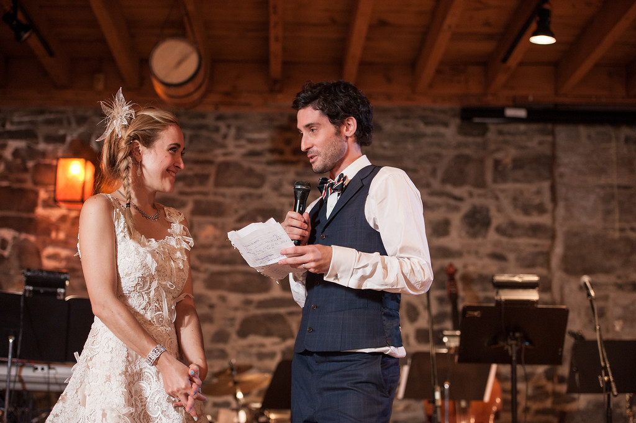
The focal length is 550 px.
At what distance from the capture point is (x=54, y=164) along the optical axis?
5062mm

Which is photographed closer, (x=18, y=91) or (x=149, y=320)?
(x=149, y=320)

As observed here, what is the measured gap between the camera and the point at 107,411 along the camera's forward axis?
1.72m

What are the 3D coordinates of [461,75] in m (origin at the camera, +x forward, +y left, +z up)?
(5.18, -1.35, 1.27)

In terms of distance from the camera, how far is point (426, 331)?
4945 mm

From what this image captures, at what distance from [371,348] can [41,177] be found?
4239 mm

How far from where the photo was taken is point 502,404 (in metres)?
4.82

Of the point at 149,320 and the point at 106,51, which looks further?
the point at 106,51

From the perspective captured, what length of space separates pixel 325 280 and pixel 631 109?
179 inches

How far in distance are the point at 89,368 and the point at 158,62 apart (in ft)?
9.13

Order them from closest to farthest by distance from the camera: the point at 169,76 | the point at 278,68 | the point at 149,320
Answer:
the point at 149,320 < the point at 169,76 < the point at 278,68

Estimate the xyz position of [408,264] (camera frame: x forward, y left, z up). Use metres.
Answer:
(1.85, -0.30, -0.18)

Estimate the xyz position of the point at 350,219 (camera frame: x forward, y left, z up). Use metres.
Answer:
(2.01, -0.12, -0.03)

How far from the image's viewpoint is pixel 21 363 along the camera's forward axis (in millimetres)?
3498

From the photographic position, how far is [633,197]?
5.11 m

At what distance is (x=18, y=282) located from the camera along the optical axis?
16.0 ft

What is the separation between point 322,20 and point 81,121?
2.40m

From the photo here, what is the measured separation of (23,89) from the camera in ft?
16.7

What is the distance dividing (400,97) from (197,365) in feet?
12.4

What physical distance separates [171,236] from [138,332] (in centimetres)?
45

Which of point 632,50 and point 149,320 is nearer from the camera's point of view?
point 149,320

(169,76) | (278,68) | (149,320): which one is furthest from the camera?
(278,68)

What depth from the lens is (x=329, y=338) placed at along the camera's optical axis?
74.4 inches
